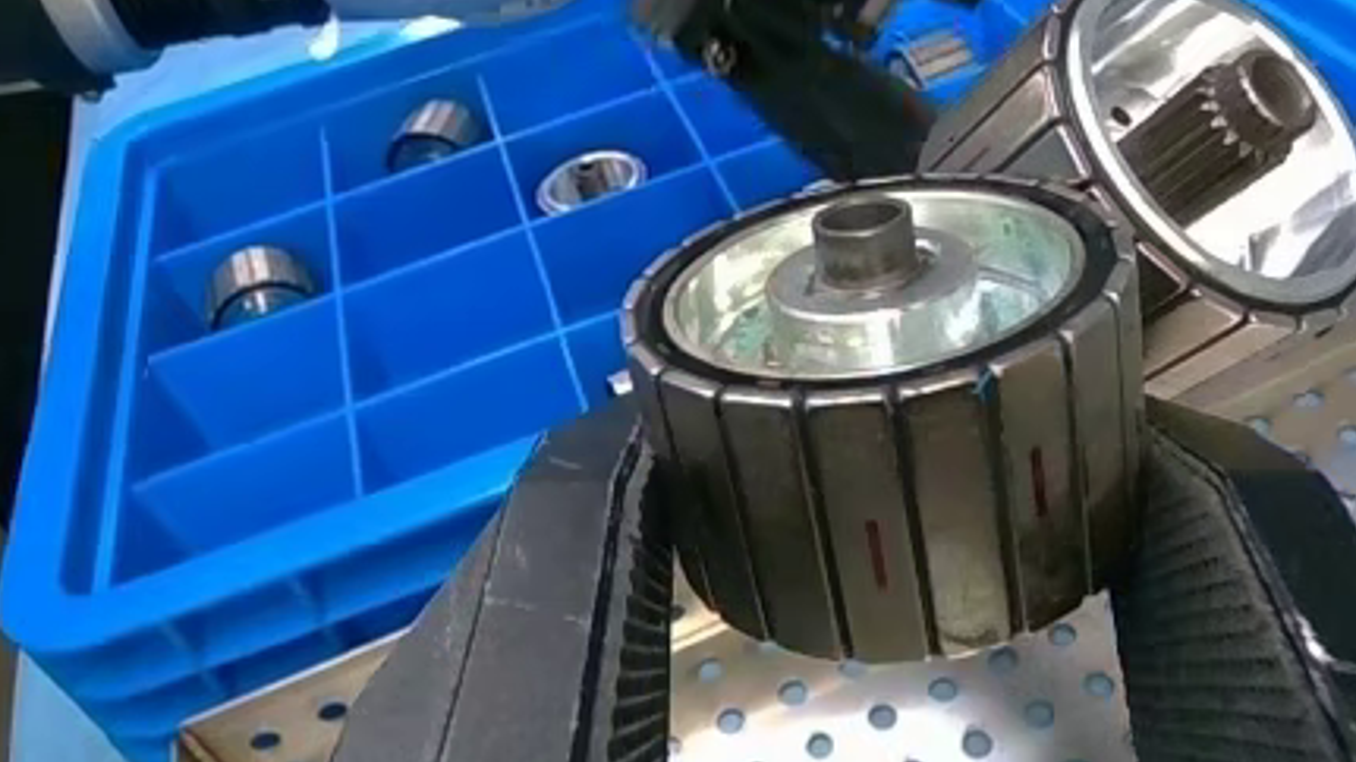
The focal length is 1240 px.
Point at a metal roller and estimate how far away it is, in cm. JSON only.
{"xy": [879, 404], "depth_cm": 7.5}
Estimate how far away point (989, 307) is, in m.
0.082
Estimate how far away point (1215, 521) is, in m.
0.075
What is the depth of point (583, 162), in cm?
37.7
